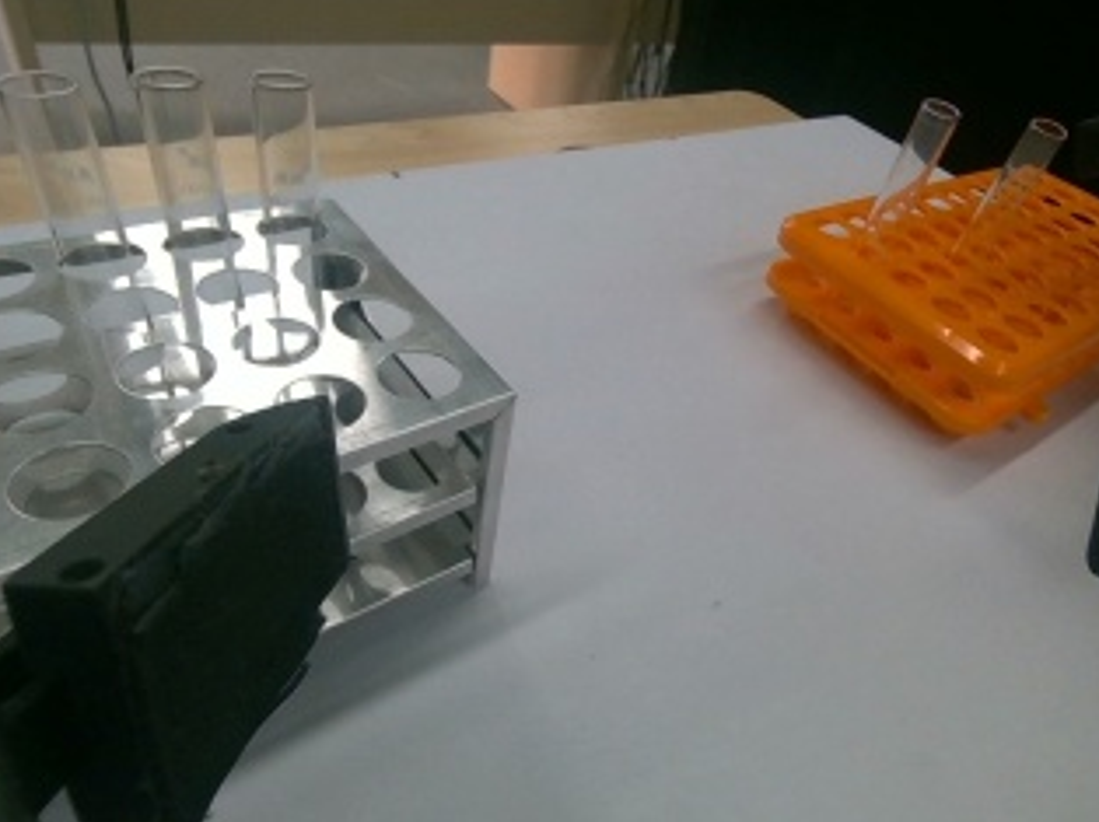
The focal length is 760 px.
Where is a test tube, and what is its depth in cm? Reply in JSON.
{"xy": [285, 117], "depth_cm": 19.3}
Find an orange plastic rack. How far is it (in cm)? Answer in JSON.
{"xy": [974, 302], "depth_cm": 33.2}
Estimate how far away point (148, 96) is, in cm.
17.2
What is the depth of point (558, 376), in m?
0.304
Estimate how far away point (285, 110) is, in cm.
19.1
